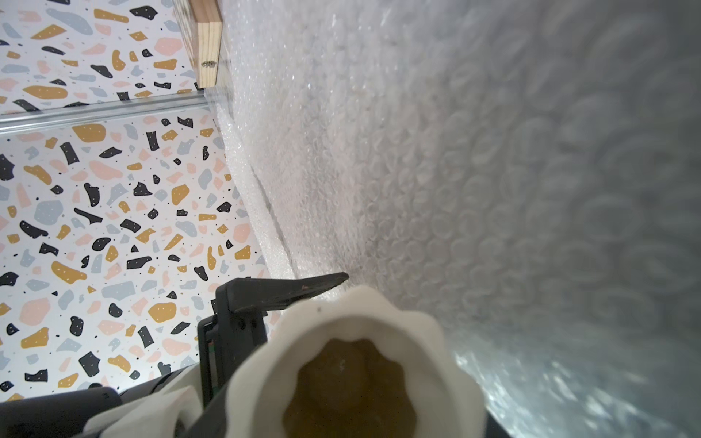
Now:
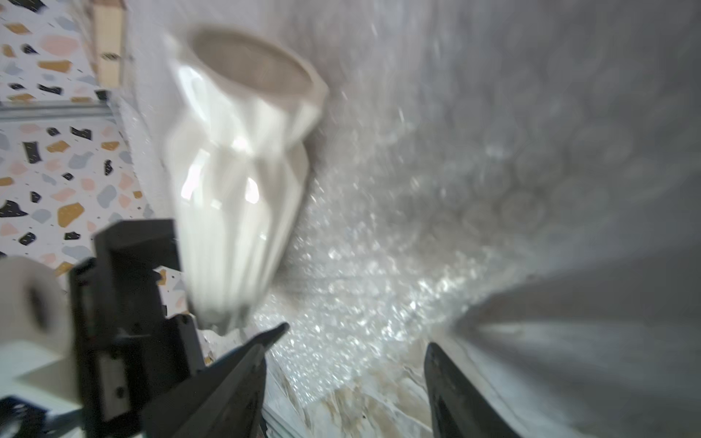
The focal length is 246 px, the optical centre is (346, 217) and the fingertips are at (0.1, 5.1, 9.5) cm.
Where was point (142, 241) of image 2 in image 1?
[254, 305]
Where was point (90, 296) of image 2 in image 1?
[214, 355]
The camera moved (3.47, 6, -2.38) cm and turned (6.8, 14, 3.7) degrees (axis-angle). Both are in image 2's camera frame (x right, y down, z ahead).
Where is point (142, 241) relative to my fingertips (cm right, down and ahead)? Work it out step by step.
Match in image 1: (254, 305)
Lens distortion: small
With the camera's turn undone = (254, 305) rotated by (-6.8, -14, -3.7) degrees = (177, 364)
Disparity in y = 364 - 241 = 123 px
Pixels from centre = 364 - 217 = 147 px
Depth = (focal length · move down - pixels from centre · move ahead) / disparity = (246 · 6 - 147 · (-2.38)) / 123 = (1476 - (-349.86)) / 123 = 1825.86 / 123 = 14.8 cm
Right of the camera ≈ -12.3 cm
Down from the camera ≈ 1.3 cm
Offset = (right, down, depth) - fingertips = (-12.3, 1.3, 14.8) - (0.1, 5.1, 9.5) = (-12.4, -3.8, 5.3) cm
Would the fingertips close on that exact spot? no
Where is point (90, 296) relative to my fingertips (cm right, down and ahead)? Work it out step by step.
Match in image 1: (214, 355)
Lens distortion: small
With the camera's turn undone = (214, 355) rotated by (-6.8, -14, -3.7) degrees = (118, 443)
Disparity in y = 443 - 296 = 147 px
Pixels from centre = 443 - 217 = 226 px
Depth = (focal length · move down - pixels from centre · move ahead) / disparity = (246 · 6 - 226 · (-2.38)) / 147 = (1476 - (-537.88)) / 147 = 2013.88 / 147 = 13.7 cm
Right of the camera ≈ -14.3 cm
Down from the camera ≈ 4.1 cm
Offset = (right, down, depth) - fingertips = (-14.3, 4.1, 13.7) - (0.1, 5.1, 9.5) = (-14.4, -1.0, 4.2) cm
Would the fingertips close on that exact spot? no
